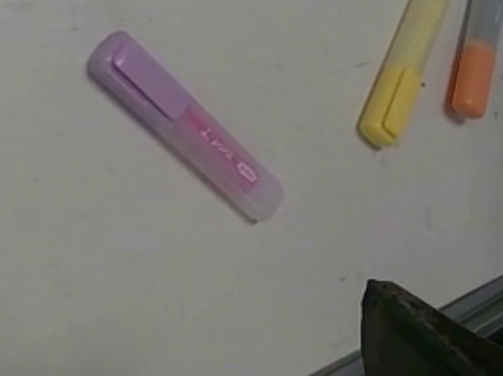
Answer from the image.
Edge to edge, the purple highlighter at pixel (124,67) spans 0.023 meters.
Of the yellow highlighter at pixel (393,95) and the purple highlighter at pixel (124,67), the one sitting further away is the yellow highlighter.
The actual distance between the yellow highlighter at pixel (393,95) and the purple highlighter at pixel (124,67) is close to 0.171 meters.
